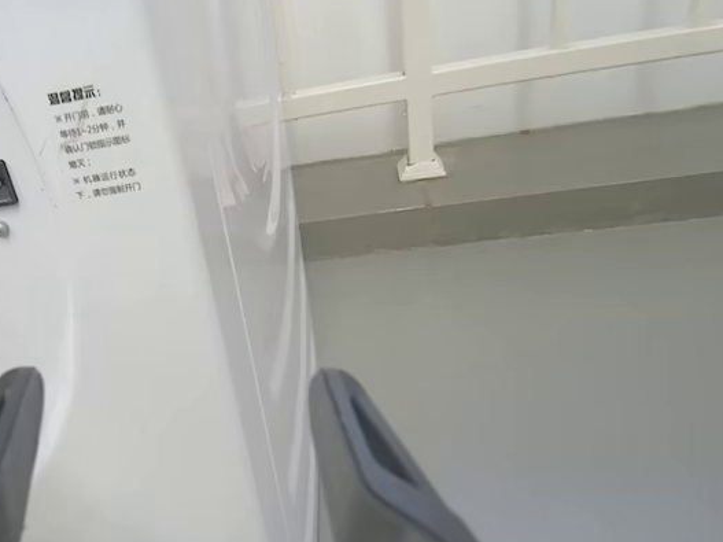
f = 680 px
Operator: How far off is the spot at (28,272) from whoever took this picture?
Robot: 29.2 cm
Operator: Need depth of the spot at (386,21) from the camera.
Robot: 98.4 cm
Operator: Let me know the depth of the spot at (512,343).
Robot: 86.4 cm
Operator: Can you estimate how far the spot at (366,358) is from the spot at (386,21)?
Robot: 47.1 cm
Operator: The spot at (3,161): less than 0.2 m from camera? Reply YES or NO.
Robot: NO
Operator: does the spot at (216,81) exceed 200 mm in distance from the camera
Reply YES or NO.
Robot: YES
